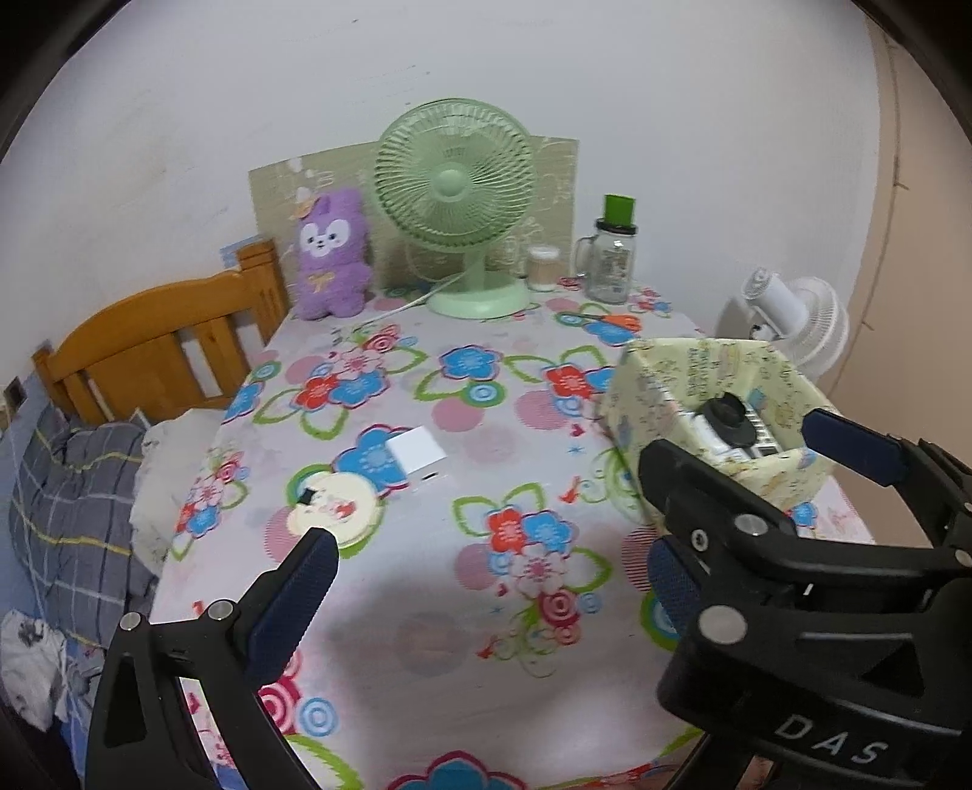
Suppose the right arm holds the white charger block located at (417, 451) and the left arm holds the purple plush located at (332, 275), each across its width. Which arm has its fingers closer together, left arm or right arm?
right arm
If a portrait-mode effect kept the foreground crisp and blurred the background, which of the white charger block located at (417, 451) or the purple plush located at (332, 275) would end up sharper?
the white charger block
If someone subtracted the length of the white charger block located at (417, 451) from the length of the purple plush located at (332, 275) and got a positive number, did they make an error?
no
